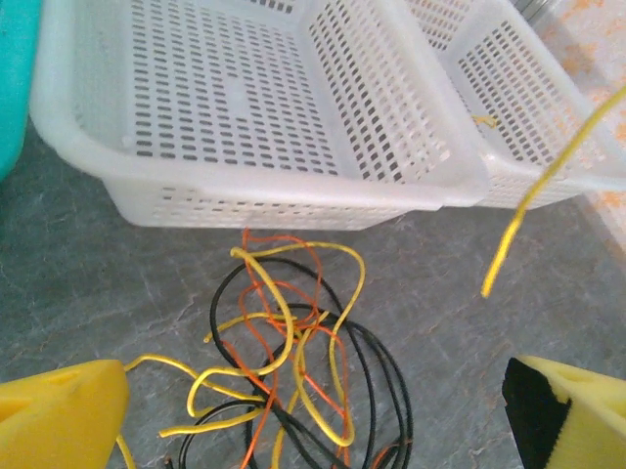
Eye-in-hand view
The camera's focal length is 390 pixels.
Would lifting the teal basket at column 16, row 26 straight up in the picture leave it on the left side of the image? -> yes
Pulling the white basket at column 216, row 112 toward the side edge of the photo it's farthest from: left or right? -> right
